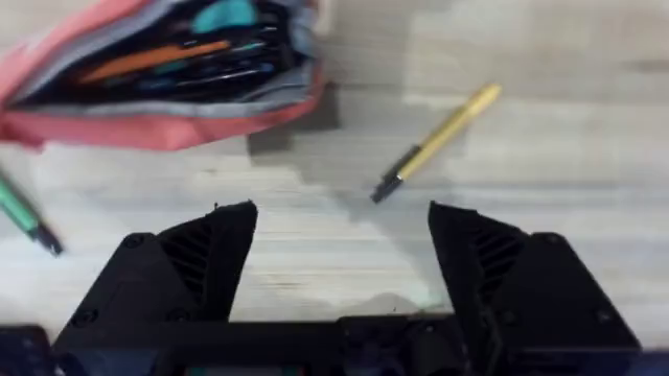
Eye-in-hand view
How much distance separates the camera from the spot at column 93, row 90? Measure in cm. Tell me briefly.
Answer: Roughly 24.1 cm.
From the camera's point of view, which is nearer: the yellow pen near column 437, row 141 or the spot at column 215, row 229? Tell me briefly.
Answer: The spot at column 215, row 229 sits closer.
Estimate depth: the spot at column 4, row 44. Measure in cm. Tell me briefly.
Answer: Around 27.9 cm.
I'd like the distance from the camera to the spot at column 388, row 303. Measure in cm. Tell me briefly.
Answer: That's 41.6 cm.
